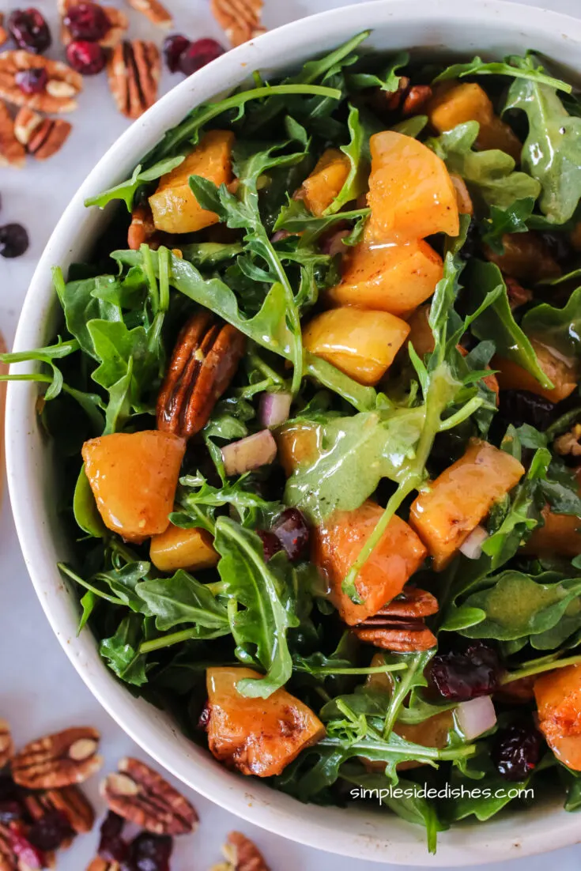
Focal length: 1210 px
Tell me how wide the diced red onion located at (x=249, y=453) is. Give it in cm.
0.8 cm
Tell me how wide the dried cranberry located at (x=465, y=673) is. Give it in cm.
1.1 cm
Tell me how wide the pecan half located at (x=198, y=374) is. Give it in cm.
1.5 cm
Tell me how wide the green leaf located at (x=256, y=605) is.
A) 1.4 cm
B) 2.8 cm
A)
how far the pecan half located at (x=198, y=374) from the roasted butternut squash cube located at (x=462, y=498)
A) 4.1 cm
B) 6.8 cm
B)
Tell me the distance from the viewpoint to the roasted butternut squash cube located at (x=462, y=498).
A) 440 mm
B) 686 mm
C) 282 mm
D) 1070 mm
C)
